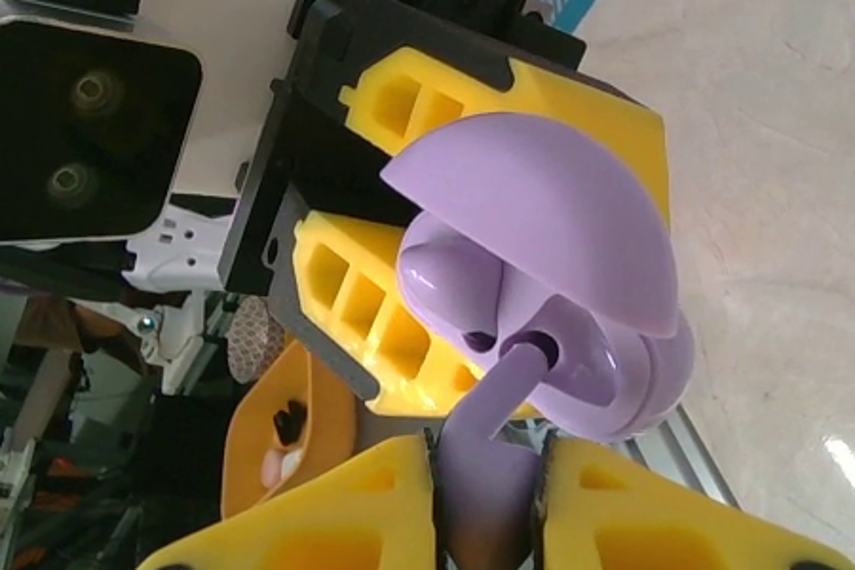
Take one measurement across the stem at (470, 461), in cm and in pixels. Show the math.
Actual size: about 1.2 cm
Opposite edges: (435, 459), (537, 465)
Apparent size = sqrt((537 - 435)^2 + (465 - 459)^2) = 102 px
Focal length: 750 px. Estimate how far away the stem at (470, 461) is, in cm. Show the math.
Distance = focal length * actual size / apparent size = 750 * 1.2 / 102 = 8.8 cm
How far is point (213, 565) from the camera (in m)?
0.06
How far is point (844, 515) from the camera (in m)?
0.38
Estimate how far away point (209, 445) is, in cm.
310.3
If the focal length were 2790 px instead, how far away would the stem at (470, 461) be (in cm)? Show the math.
Distance = focal length * actual size / apparent size = 2790 * 1.2 / 102 = 32.8 cm
